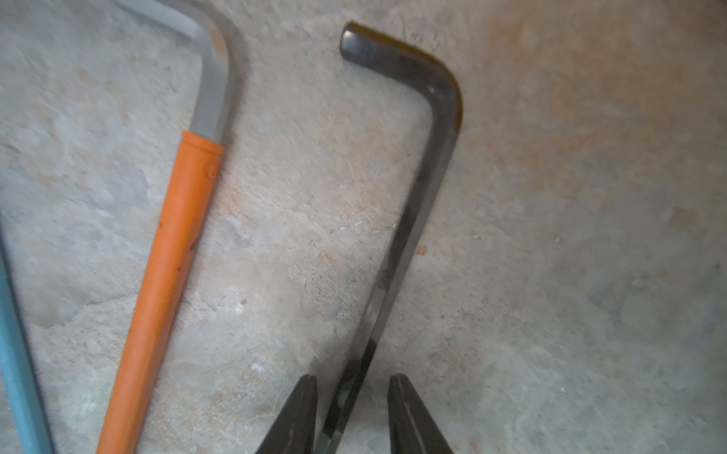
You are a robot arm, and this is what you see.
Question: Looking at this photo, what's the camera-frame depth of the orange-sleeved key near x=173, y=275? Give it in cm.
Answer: 8 cm, roughly.

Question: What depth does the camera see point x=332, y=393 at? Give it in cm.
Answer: Somewhere near 10 cm.

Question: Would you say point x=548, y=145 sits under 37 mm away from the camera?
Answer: No

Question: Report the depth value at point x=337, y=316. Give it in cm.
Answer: It's about 9 cm away.

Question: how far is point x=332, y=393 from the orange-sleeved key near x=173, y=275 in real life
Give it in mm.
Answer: Somewhere around 70 mm.

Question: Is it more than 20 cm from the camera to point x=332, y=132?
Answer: No

